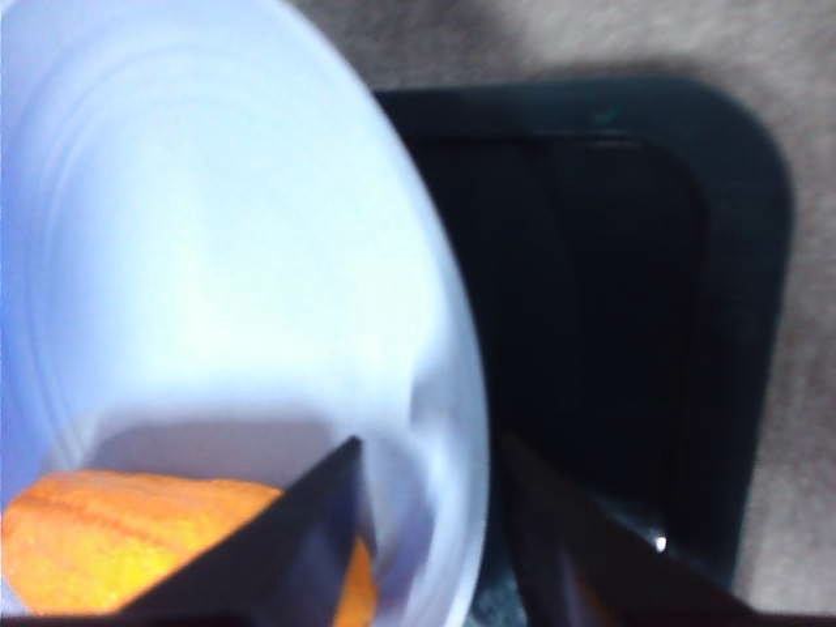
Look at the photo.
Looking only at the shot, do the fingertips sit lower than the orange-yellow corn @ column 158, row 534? No
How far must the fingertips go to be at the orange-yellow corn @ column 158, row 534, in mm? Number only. 62
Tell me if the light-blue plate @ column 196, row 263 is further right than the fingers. No
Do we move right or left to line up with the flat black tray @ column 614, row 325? right
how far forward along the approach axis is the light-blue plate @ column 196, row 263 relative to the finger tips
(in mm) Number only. 37
